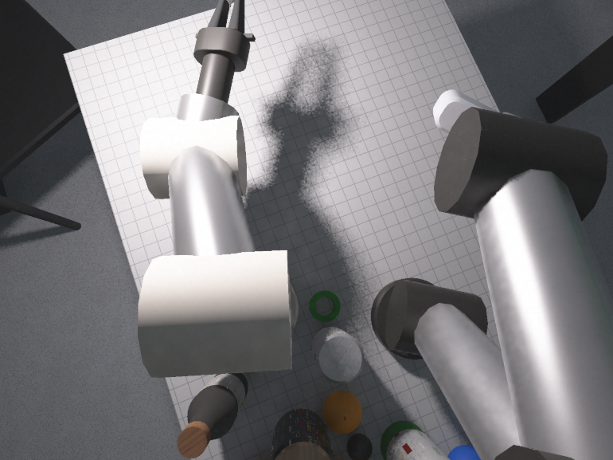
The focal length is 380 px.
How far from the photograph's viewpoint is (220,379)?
0.531 metres

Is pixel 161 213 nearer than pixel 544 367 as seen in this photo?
No

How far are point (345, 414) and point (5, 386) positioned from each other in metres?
1.254

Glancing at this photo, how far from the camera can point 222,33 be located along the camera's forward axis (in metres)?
0.494

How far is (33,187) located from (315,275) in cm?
122.4

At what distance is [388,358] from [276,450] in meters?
0.239

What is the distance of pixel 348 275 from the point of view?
648 millimetres

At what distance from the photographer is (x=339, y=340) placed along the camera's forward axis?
20.09 inches

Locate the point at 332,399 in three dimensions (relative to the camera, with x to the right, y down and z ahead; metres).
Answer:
(0.040, 0.258, 0.573)

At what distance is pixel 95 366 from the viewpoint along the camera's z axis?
124.9 cm

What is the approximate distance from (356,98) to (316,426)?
55.7 cm

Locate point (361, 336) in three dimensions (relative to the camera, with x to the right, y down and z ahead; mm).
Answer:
(92, 178, 631)

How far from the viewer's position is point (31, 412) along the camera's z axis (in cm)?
121.7

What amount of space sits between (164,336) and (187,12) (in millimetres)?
1563

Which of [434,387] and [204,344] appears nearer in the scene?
[204,344]

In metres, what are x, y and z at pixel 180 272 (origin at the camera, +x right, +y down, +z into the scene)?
(-0.101, 0.034, 0.303)

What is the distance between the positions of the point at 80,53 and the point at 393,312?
717 mm

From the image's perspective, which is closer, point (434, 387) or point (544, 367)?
point (544, 367)

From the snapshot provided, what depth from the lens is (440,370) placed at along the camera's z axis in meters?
0.380

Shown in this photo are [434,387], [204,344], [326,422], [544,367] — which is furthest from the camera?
[434,387]

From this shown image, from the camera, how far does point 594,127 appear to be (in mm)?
1468

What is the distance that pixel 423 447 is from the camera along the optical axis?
1.644 ft

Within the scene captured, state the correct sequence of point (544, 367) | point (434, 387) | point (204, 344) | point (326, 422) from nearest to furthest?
point (544, 367) → point (204, 344) → point (326, 422) → point (434, 387)
